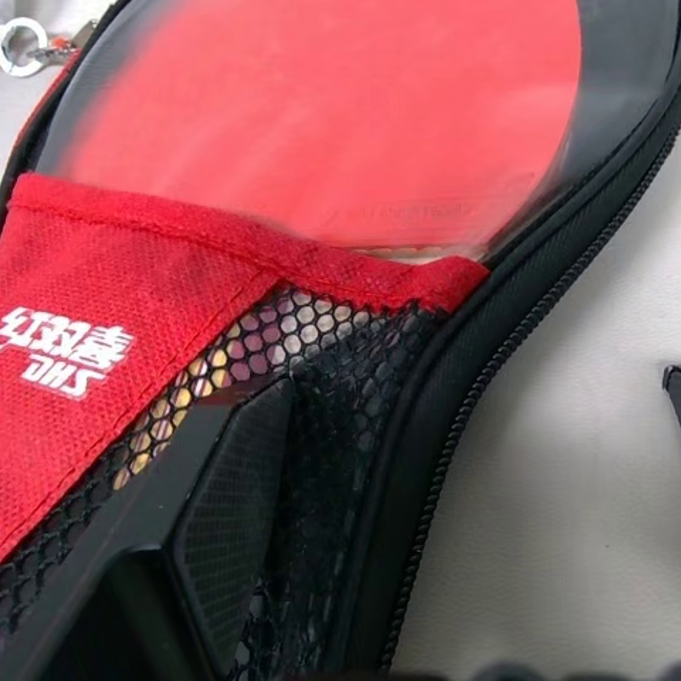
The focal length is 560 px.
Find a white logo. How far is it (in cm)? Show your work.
Location: (70, 353)
Endpoints: (46, 386), (60, 315)
Size in pixels = √((60 - 46)² + (386 - 315)²) = 72 px
True size ≈ 1.5 cm
Depth = focal length · true size / size in pixels = 560 · 1.5 / 72 = 11.7 cm
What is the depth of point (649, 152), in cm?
10.5
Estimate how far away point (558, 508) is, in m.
0.100
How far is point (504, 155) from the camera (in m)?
0.114
